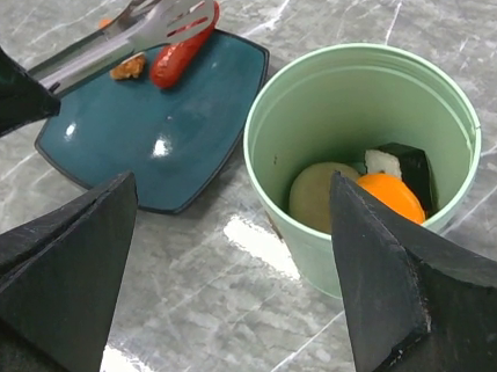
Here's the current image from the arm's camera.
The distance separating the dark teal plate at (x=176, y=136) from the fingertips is 257 millimetres.
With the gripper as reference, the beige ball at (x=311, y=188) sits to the right.
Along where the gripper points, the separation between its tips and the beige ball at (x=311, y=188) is 89 millimetres.
